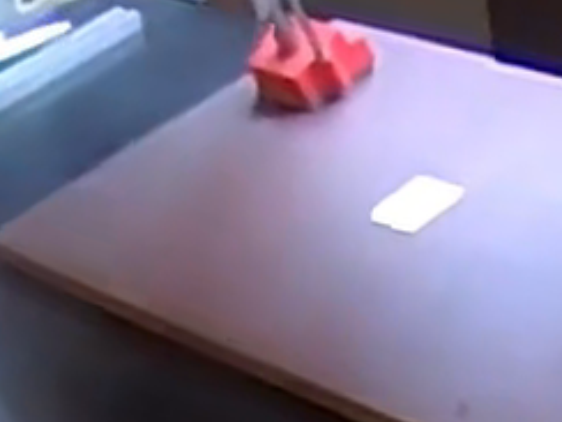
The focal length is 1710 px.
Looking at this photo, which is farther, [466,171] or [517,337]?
[466,171]

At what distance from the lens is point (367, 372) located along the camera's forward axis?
109.1cm

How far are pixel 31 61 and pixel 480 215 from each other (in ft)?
1.944

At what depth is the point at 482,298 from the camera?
1144 mm

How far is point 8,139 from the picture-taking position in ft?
5.243

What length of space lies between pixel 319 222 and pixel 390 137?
0.428ft

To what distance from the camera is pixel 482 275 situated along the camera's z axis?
1.169 meters

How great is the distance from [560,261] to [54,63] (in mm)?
663

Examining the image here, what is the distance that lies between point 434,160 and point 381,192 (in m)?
0.061

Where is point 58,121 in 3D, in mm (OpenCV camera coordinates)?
(-209, -84, 1612)

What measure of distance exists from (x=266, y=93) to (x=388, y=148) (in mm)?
158

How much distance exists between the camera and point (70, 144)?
1597mm

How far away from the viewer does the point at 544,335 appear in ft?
3.580

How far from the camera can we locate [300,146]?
1355mm

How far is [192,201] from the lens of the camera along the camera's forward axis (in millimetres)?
1291

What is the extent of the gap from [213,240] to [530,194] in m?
0.233

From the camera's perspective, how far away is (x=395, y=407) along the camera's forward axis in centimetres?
105.0

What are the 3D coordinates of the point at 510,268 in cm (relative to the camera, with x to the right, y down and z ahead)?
(15.7, 3.9, 116.8)

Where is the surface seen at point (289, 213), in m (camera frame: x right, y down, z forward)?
(0.006, 0.002, 1.270)
